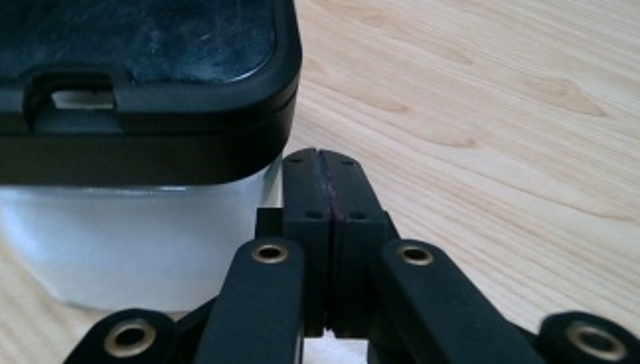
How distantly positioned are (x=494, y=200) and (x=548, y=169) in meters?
0.034

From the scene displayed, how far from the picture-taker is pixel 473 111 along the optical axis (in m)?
0.208

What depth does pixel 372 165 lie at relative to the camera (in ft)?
0.585

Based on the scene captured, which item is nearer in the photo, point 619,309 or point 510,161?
point 619,309

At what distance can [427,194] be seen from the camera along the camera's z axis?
0.567ft

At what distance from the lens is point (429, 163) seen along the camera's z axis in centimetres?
18.3

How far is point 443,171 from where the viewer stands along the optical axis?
0.597 feet

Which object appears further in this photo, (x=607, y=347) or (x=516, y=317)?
(x=516, y=317)

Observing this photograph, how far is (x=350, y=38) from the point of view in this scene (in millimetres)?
232

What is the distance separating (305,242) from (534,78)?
0.200 metres

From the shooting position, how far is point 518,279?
155 millimetres

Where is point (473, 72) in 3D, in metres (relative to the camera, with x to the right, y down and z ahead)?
(0.078, -0.057, 0.227)

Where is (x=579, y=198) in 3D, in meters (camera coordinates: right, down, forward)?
(0.104, 0.007, 0.183)

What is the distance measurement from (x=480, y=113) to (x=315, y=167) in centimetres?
13.2

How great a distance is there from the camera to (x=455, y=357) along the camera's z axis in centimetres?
5.4

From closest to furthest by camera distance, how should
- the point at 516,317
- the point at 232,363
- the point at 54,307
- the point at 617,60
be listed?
the point at 232,363 < the point at 54,307 < the point at 516,317 < the point at 617,60

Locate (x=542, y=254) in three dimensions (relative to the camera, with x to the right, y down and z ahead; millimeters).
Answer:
(80, 26, 163)

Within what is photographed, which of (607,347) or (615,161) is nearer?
(607,347)

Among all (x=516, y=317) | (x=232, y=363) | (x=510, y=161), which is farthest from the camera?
(x=510, y=161)

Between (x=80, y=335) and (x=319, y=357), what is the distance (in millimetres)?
71

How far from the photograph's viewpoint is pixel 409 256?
0.076 m

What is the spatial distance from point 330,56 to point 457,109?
0.067 meters

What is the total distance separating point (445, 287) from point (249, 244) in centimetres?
3.2
